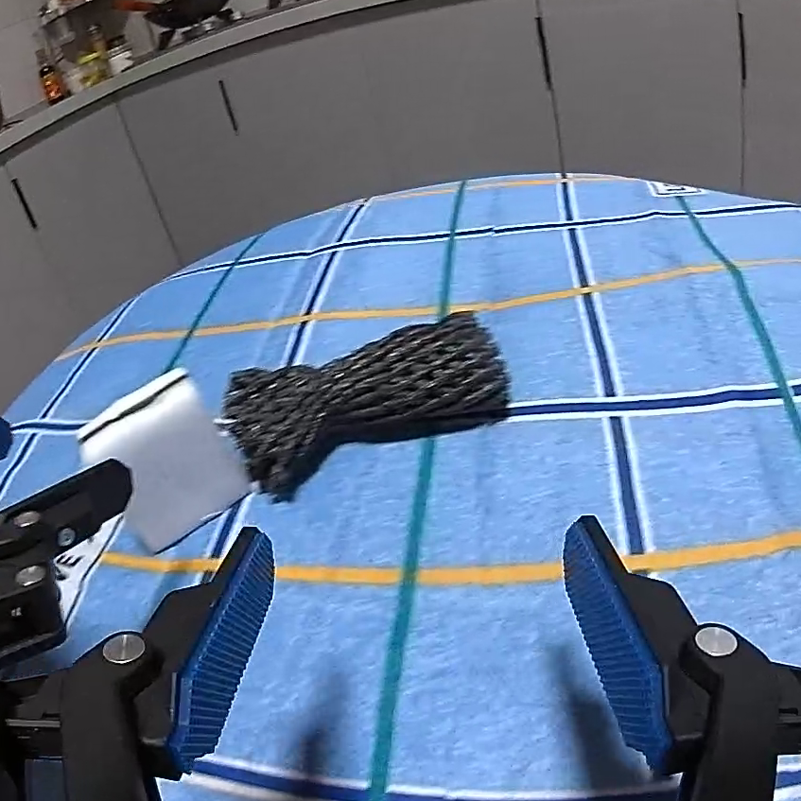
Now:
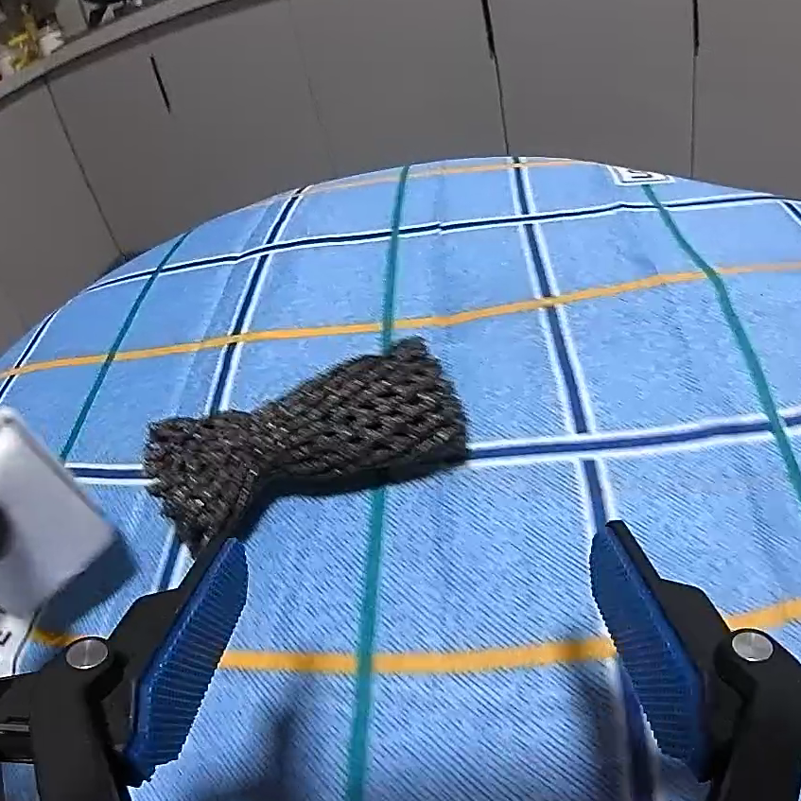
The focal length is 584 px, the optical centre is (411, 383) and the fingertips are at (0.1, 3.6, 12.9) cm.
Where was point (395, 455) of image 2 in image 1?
[446, 404]
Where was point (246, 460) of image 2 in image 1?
[315, 403]
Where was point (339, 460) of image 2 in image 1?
[398, 405]
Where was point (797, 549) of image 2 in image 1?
[800, 493]
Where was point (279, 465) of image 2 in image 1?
[344, 410]
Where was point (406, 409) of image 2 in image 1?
[456, 364]
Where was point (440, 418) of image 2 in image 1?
[486, 373]
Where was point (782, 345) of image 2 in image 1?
[793, 326]
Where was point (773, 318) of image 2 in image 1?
[785, 303]
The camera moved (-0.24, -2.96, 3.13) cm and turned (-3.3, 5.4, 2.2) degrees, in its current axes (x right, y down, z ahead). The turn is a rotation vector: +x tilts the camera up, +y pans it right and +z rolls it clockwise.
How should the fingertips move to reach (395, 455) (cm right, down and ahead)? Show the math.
In image 1: (446, 404)
Lens distortion: small
With the camera's turn undone = (446, 404) rotated by (3.3, -5.4, -2.2) degrees = (391, 370)
Parallax in y = 370 - 455 = -85 px
Pixels from centre = 370 - 383 = -13 px
Depth = (focal length * move down - pixels from centre * move ahead) / parallax = (584 * (-2.96) - (-13) * 3.13) / (-85) = (-1728.64 - (-40.69)) / (-85) = -1687.95 / (-85) = 19.9 cm
Right of the camera = (x - centre x) * depth / focal length = (395 - 411) * 19.9 / 584 = -0.5 cm
Down from the camera = (y - centre y) * depth / focal length = (455 - 383) * 19.9 / 584 = 2.5 cm
Offset = (right, down, depth) - fingertips = (-0.5, 2.5, 19.9) - (0.1, 3.6, 12.9) = (-0.6, -1.1, 7.0) cm
Is that point where the fingertips would close? no
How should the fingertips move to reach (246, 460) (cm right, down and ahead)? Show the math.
In image 1: (315, 403)
Lens distortion: small
With the camera's turn undone = (315, 403) rotated by (3.3, -5.4, -2.2) degrees = (258, 374)
Parallax in y = 374 - 460 = -86 px
Pixels from centre = 374 - 383 = -9 px
Depth = (focal length * move down - pixels from centre * move ahead) / parallax = (584 * (-2.96) - (-9) * 3.13) / (-86) = (-1728.64 - (-28.17)) / (-86) = -1700.47 / (-86) = 19.8 cm
Right of the camera ≈ -5.8 cm
Down from the camera ≈ 2.7 cm
Offset = (right, down, depth) - fingertips = (-5.8, 2.7, 19.8) - (0.1, 3.6, 12.9) = (-5.9, -0.9, 6.9) cm
Is that point where the fingertips would close? no
